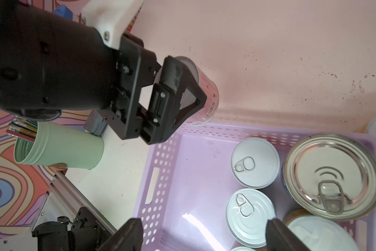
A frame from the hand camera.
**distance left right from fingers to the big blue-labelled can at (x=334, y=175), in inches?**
It's 5 inches to the right.

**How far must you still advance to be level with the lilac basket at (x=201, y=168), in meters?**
0.22 meters from the fingertips.

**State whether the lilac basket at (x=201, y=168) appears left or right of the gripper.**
The lilac basket at (x=201, y=168)? left.

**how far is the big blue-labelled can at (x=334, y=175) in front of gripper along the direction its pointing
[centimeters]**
The big blue-labelled can at (x=334, y=175) is 7 centimeters ahead.

